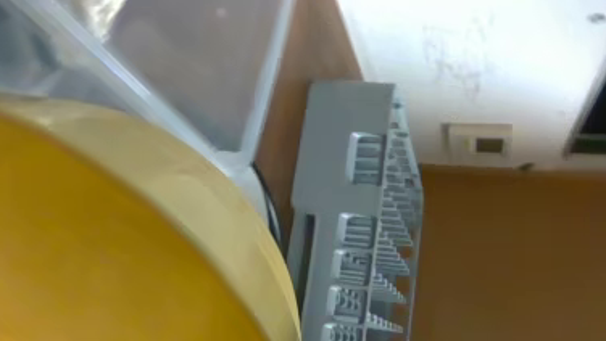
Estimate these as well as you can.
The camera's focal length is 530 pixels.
(1) Camera distance of pixel x=582, y=36? Reply in plain English.
Solution: About 709 millimetres.
(2) Camera distance of pixel x=605, y=148? Reply in plain English.
Solution: About 1020 millimetres.
(3) Camera distance of pixel x=587, y=251? Reply in plain English.
Solution: About 1056 millimetres.
(4) Camera distance of pixel x=263, y=193? Reply in plain English.
Solution: About 474 millimetres.
